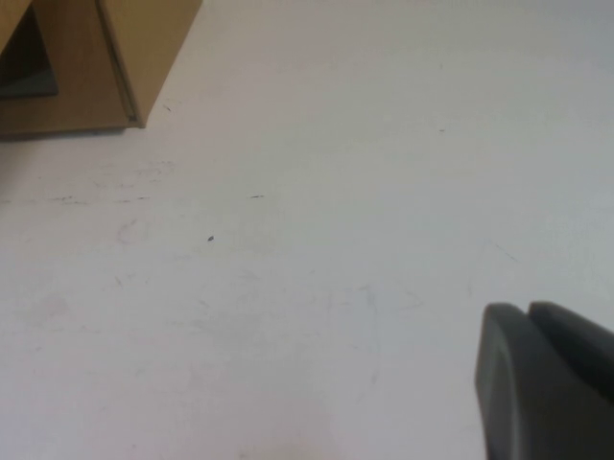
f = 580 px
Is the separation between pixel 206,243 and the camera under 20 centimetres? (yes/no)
no
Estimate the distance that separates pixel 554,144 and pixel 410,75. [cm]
14.6 centimetres
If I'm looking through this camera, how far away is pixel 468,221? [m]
0.339 metres
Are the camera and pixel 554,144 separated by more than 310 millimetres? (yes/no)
yes
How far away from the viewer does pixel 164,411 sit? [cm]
26.2 centimetres
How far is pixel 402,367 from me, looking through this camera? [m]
0.267 metres
